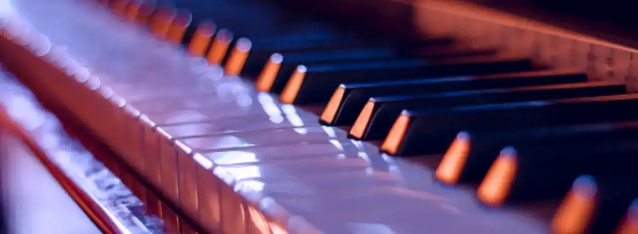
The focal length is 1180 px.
Q1. Measure the surface at <384, 181> to the black piano key at <479, 98>, straight line. Give it in centimeters.
A1. 6.4

Q2. What depth does the camera see the surface at <610, 75> at, in centimeters?
A2. 36.0

Q3. How much further away from here is the black piano key at <479, 98> than the surface at <401, 196>, in centimeters?
A3. 6.2

Q4. So how far away from us is the surface at <572, 60> in this picture, in centimeters?
A4. 37.8

Q5. What's the z-distance of the surface at <384, 181> from the camera, in centimeters?
A5. 29.2

